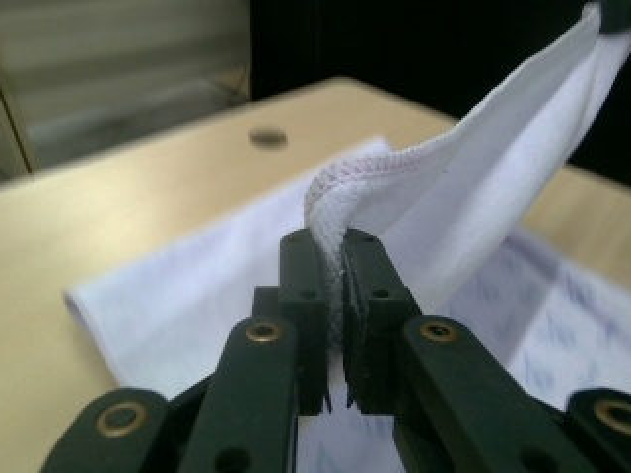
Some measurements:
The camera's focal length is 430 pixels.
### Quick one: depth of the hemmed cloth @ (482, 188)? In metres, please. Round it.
0.20

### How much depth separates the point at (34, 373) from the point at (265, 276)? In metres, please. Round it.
0.09

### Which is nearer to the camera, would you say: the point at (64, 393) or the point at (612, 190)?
point at (64, 393)

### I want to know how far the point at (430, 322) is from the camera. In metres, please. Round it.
0.08

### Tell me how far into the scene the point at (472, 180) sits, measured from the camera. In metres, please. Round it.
0.20

